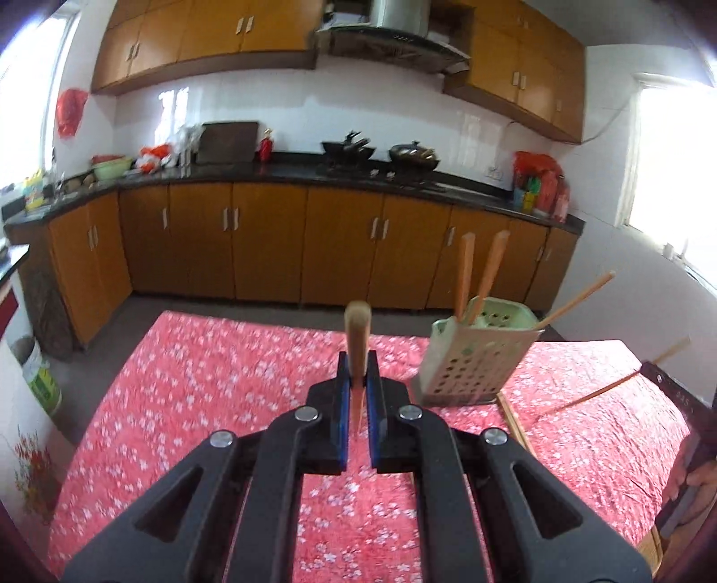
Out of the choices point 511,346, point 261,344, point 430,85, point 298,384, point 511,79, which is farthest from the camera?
point 430,85

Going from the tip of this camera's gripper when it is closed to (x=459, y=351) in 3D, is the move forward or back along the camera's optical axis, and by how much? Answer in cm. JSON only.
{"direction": "forward", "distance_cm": 15.4}

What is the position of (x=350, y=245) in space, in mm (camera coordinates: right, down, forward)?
(-34, -240, 1384)

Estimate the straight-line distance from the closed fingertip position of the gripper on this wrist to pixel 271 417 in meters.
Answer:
0.216

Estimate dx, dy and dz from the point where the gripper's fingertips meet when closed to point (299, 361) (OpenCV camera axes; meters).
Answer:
(-0.082, 0.062, 0.246)

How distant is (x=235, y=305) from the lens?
4.808 feet

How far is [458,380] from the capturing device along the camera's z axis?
31.5 cm

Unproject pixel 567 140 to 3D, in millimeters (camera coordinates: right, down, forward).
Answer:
(1632, -1185, 1418)

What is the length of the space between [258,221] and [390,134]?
3.440ft

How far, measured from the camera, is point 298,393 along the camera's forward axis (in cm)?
32.7

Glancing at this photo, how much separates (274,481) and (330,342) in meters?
0.376

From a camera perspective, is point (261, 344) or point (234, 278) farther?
point (234, 278)

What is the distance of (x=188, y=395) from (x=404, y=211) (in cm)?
125.1

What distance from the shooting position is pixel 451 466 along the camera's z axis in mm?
53

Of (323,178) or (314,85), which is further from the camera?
(314,85)

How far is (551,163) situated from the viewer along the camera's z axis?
5.136 ft

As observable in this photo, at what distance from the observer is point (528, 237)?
4.809 feet

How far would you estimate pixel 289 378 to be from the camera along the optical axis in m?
0.345

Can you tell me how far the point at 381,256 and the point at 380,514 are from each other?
4.275 feet

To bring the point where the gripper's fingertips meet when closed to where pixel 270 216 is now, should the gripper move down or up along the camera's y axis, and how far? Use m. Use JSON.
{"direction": "up", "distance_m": 0.403}

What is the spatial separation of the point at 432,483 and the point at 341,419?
35 mm

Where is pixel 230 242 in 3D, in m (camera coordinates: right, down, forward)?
(-0.646, -0.256, 1.279)

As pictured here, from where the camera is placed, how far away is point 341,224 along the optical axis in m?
1.321

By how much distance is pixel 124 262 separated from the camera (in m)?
1.199

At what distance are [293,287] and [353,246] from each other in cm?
39.4

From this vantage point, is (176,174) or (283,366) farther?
(176,174)

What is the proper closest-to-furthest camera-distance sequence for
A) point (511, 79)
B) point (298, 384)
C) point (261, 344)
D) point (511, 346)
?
point (511, 346), point (298, 384), point (261, 344), point (511, 79)
